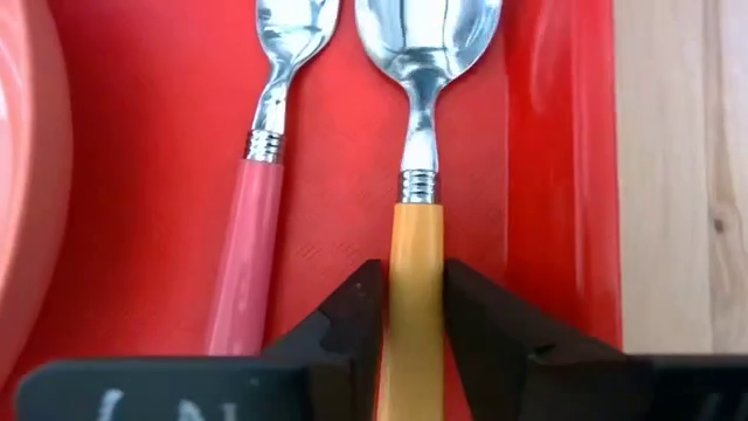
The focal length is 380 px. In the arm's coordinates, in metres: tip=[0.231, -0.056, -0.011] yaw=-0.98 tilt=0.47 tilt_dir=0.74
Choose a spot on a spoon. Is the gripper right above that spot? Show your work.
Spoon: at (417, 176)
Going straight down, the gripper lands at: (412, 280)
Error right in the image ≈ 0.002 m
Error up in the image ≈ 0.028 m
Image right, in the arm's axes = (cos(yaw), sin(yaw)) = (cos(-0.98), sin(-0.98)) = (0.557, -0.830)
Image up, in the arm's axes = (-sin(yaw), cos(yaw)) = (0.830, 0.557)
Move = error right × image right + error up × image up = 0.002 × (0.557, -0.830) + 0.028 × (0.830, 0.557) = (0.024, 0.014) m
New position = tip + move = (0.231, -0.056) + (0.024, 0.014) = (0.255, -0.042) m
Distance to move = √(0.024² + 0.014²) = 0.028 m
Lined up (within 0.02 m)? 0.028 ≥ 0.02, so no
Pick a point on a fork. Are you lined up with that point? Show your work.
Fork: at (260, 176)
Going straight down, the gripper lands at: (412, 280)
Error right in the image ≈ -0.041 m
Error up in the image ≈ 0.029 m
Image right, in the arm's axes = (cos(yaw), sin(yaw)) = (cos(-0.98), sin(-0.98)) = (0.557, -0.830)
Image up, in the arm's axes = (-sin(yaw), cos(yaw)) = (0.830, 0.557)
Move = error right × image right + error up × image up = -0.041 × (0.557, -0.830) + 0.029 × (0.830, 0.557) = (0.001, 0.050) m
New position = tip + move = (0.231, -0.056) + (0.001, 0.050) = (0.232, -0.006) m
Distance to move = √(0.001² + 0.050²) = 0.050 m
Lined up (within 0.02 m)? 0.050 ≥ 0.02, so no
